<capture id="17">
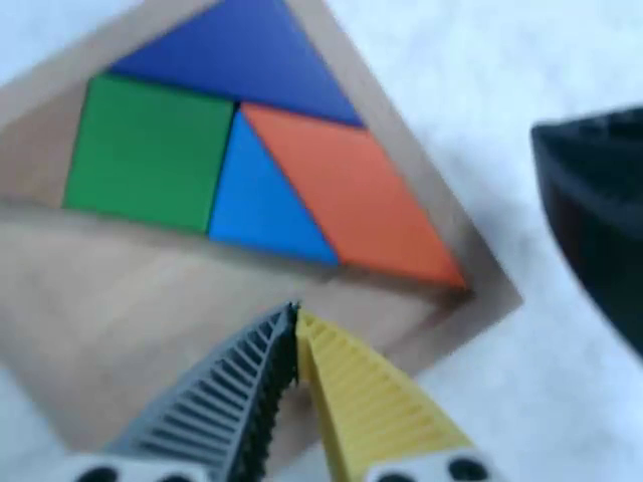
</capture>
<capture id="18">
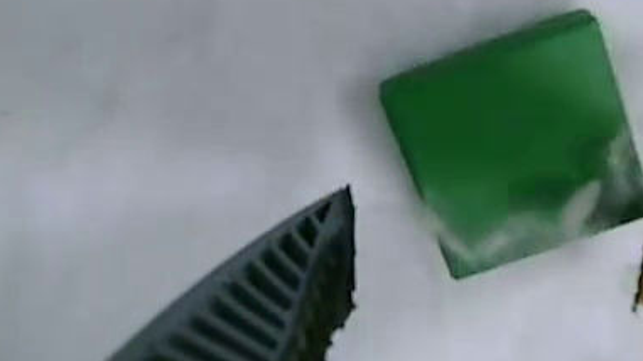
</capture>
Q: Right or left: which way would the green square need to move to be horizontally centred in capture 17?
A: right
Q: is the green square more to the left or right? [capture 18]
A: right
